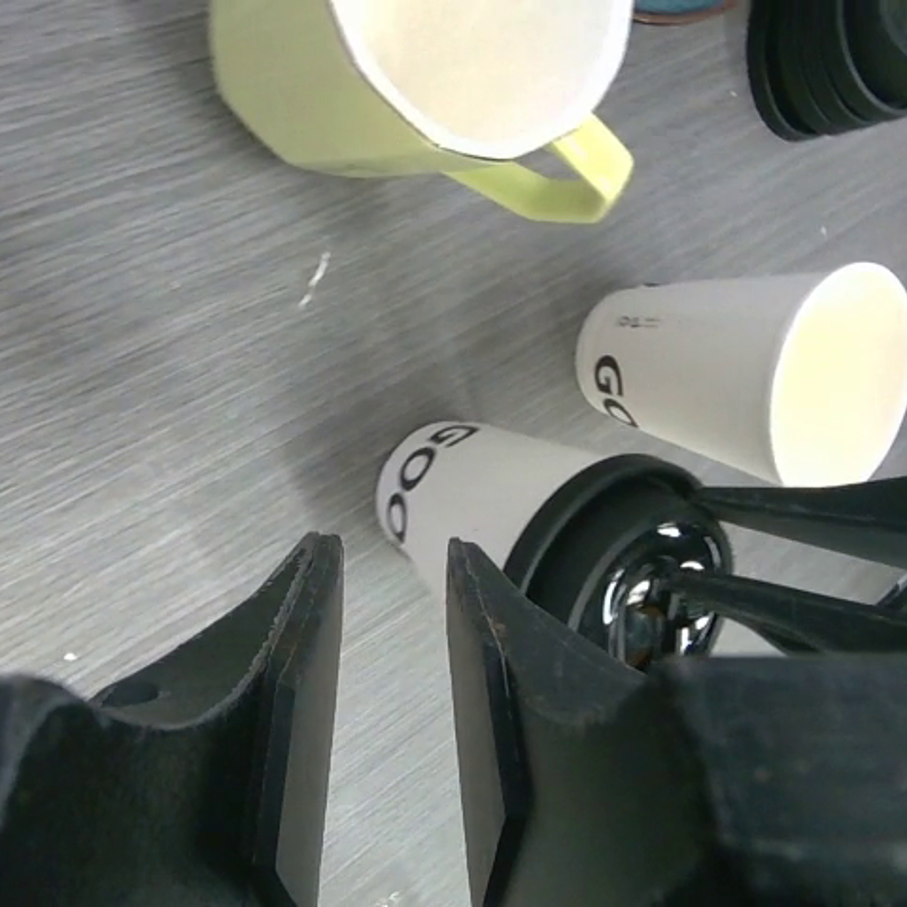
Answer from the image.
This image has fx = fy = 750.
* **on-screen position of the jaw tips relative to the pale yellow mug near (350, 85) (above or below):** Below.
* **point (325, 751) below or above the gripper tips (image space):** Below.
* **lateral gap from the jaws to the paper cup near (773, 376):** Right 12 centimetres.
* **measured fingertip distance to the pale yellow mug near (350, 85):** 10 centimetres.
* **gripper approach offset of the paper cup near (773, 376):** 9 centimetres.
